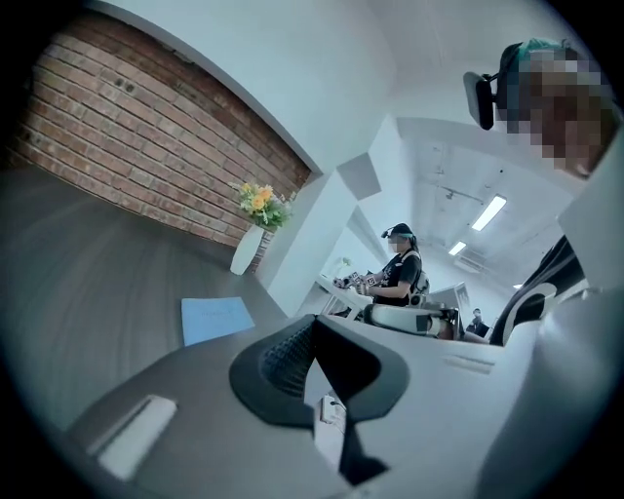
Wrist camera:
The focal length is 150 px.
Prompt: Given the spot at [248, 296] and the spot at [335, 262], return the one farther from the camera.
Response: spot at [335, 262]

Prompt: What distance separates the spot at [221, 202] from the camera? In cm, please. Number only.
Response: 63

Prompt: the camera and the spot at [380, 249] more than 500 cm apart? (Y/N)
Response: N

Prompt: From the viewpoint of this shot, is the spot at [352, 132] under 40 cm away? (Y/N)
Response: N

